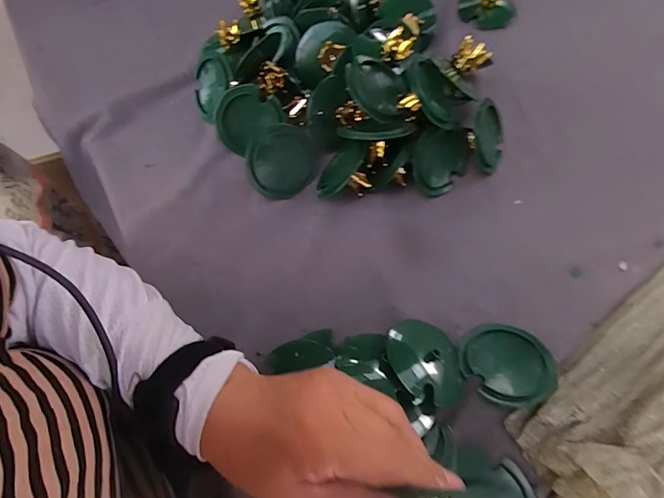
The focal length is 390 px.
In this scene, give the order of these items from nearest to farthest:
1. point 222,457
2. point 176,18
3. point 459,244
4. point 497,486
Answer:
point 222,457 < point 497,486 < point 459,244 < point 176,18

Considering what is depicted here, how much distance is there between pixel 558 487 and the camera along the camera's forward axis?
304mm

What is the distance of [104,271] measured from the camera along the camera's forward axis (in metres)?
0.290

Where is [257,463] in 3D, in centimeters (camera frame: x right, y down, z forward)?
(-3.9, 11.1, 20.0)

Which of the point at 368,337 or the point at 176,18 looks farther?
the point at 176,18

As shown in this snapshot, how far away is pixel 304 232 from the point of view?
413 mm

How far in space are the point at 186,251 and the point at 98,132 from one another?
0.217 meters

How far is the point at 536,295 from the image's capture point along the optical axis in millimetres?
391

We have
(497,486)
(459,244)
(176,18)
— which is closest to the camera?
(497,486)

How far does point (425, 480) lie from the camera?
19.1 centimetres

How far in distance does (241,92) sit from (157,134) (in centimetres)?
14.0

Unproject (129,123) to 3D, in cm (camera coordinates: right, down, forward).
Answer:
(-25.8, -16.0, 48.2)

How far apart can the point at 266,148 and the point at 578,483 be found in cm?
40.8

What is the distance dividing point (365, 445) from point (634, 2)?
0.751 meters

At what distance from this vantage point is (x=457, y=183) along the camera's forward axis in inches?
17.05

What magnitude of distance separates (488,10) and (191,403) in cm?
60.0

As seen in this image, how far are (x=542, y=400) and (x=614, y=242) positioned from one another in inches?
7.62

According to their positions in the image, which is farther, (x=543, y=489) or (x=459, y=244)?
(x=459, y=244)

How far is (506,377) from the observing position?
34.0cm

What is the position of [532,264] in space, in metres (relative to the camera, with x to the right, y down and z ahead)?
(0.200, 0.015, 0.405)

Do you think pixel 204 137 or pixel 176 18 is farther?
pixel 176 18

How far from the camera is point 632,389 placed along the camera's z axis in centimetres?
30.9

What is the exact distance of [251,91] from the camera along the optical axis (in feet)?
1.358
